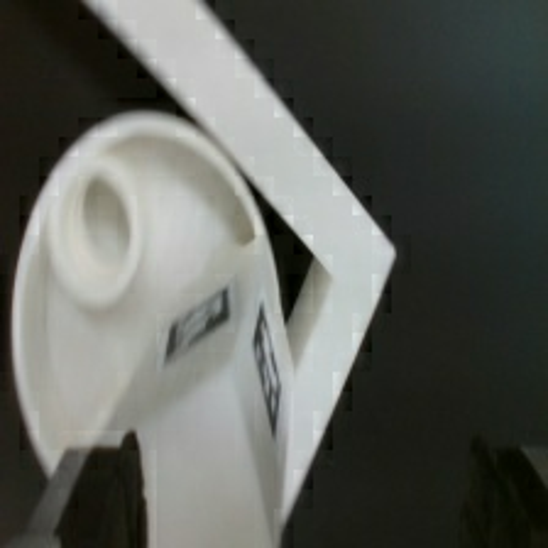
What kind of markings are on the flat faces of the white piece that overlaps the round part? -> They have black-and-white square-patterned tags, like fiducial markers.
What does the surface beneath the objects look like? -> A plain, dark surface
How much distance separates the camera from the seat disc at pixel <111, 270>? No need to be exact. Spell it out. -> Seventeen centimetres
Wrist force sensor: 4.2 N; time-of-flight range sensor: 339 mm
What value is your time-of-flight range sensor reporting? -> My time-of-flight range sensor is reporting 339 mm.
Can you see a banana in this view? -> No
